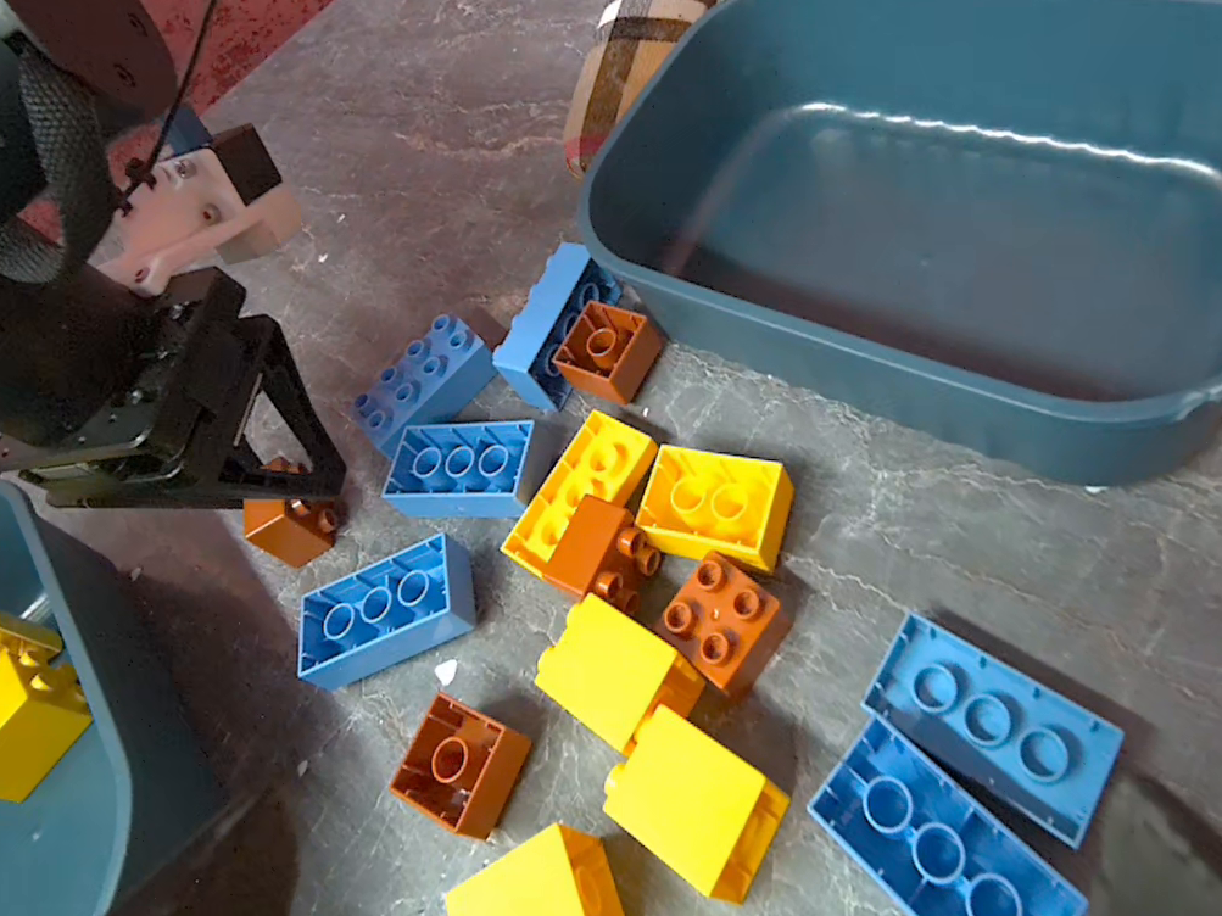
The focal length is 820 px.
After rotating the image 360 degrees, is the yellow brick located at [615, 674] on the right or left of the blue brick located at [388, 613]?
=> right
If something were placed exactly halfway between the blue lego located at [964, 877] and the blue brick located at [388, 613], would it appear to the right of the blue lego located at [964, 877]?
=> no
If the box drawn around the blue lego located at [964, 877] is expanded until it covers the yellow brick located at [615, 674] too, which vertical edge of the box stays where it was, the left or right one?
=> right
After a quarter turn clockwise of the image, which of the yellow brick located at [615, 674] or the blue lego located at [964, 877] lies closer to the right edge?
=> the yellow brick
